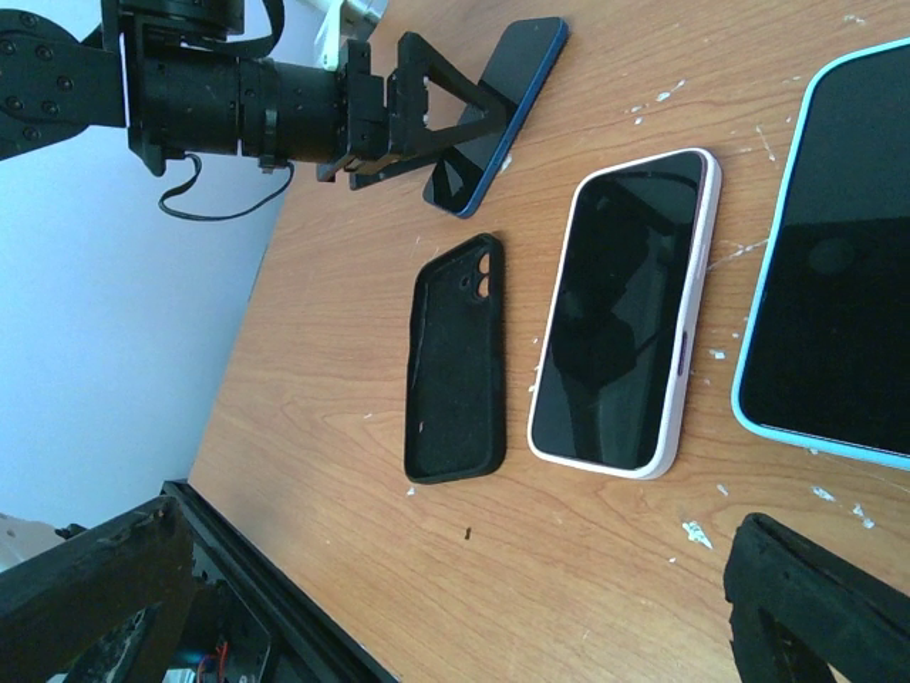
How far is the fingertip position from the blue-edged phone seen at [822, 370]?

around 6.0 inches

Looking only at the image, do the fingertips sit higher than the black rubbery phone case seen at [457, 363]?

no

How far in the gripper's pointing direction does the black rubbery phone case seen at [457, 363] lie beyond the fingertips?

around 8.9 inches

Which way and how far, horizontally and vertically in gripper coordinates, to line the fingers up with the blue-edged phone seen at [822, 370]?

right by 4.8 inches, down by 0.9 inches

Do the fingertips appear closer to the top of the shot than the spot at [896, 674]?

yes

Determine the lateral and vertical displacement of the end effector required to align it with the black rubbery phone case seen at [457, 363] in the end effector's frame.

left by 0.1 inches, down by 3.9 inches

